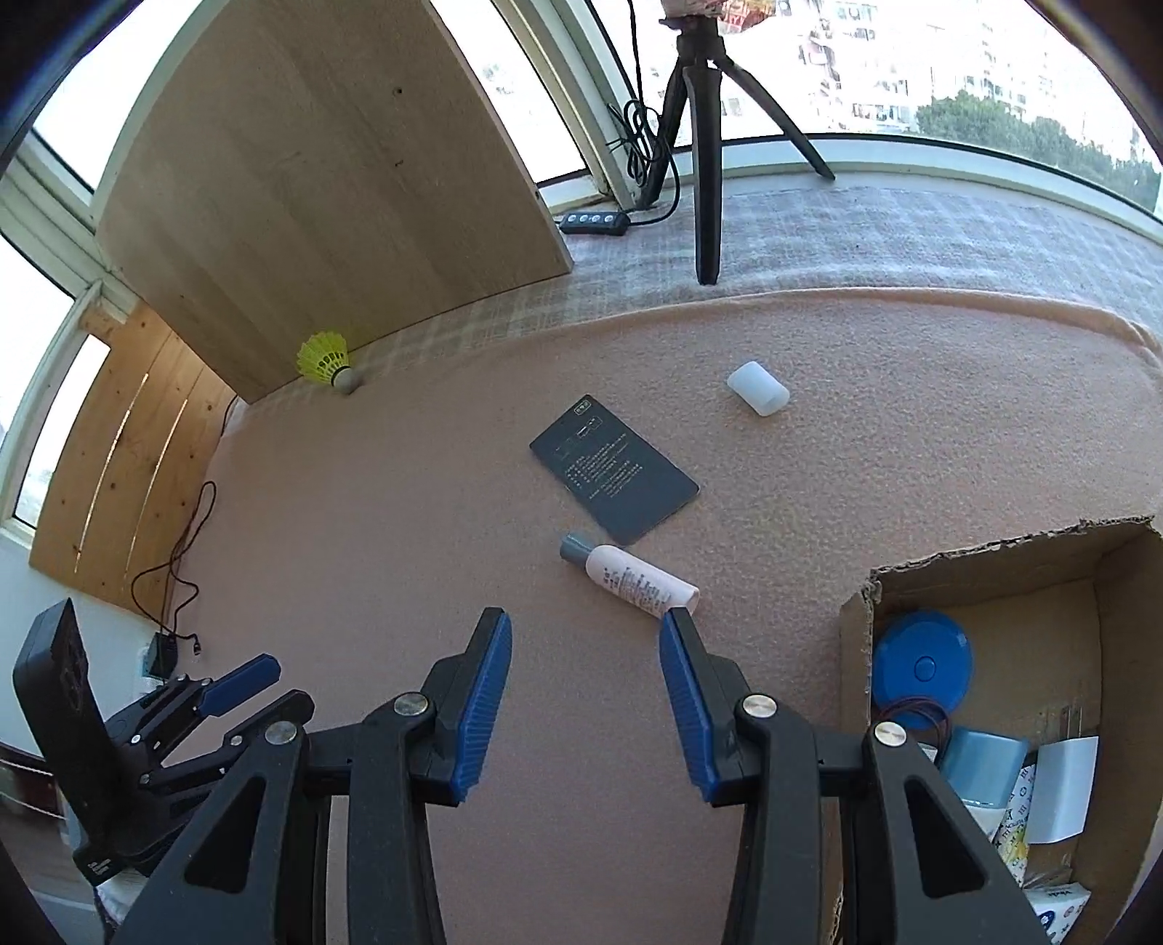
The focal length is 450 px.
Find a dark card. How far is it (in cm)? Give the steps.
Location: (615, 480)
Opposite edges: (578, 502), (645, 440)
Size in pixels = √((645 − 578)² + (502 − 440)²) = 91 px
Real size ≈ 5.0 cm
Depth = focal length × real size / size in pixels = 450 × 5.0 / 91 = 24.7 cm
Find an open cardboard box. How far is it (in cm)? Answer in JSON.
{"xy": [858, 618], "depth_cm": 12.5}
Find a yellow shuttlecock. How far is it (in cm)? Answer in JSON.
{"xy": [328, 360], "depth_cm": 38.4}
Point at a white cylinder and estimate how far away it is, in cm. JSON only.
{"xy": [758, 389], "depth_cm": 21.7}
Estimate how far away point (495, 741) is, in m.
0.212
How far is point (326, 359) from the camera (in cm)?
38.4
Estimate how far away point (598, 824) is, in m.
0.175
